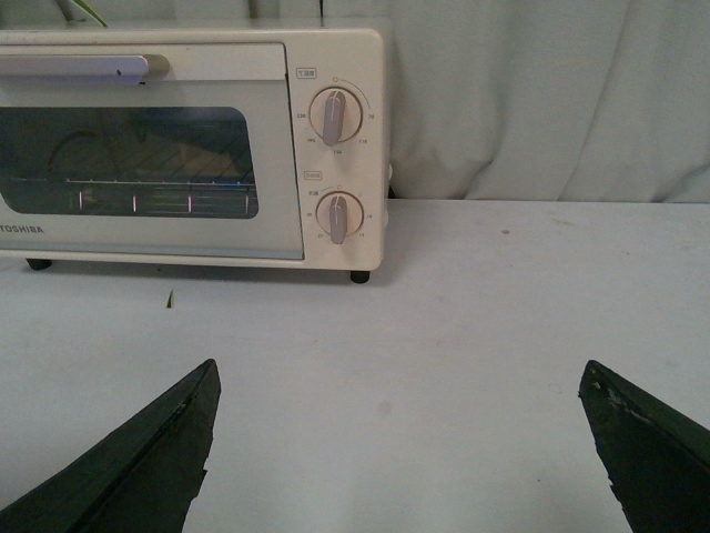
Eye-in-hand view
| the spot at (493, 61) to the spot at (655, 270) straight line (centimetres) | 26.4 |
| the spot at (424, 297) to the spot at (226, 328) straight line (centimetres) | 16.6 |
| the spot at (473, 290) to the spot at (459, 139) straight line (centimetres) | 20.9 |
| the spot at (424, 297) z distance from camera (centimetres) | 38.4 |
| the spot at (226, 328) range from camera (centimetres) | 34.7 |
